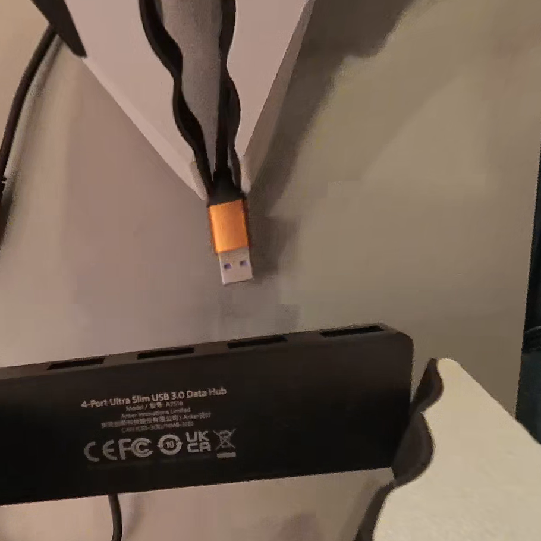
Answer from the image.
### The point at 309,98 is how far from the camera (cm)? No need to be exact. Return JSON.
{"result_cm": 21}

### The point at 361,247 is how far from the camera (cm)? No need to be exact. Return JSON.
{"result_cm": 20}

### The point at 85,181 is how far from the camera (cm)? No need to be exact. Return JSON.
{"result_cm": 21}

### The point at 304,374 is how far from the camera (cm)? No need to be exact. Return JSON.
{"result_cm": 10}

